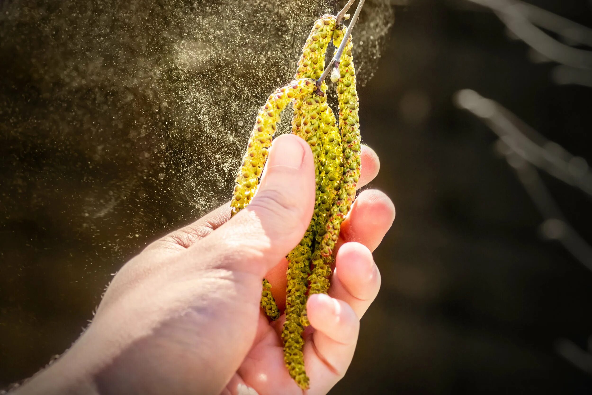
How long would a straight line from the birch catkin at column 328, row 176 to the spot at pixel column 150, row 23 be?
About 148 millimetres apart.
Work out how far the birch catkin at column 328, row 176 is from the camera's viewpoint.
Looks like 167 millimetres.
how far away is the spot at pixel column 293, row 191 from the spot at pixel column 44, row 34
About 186 millimetres.
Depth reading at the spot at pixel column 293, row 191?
The depth is 153 millimetres.
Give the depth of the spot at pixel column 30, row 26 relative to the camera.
Looks like 245 millimetres.
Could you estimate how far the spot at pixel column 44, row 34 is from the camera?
I'd estimate 245 millimetres.
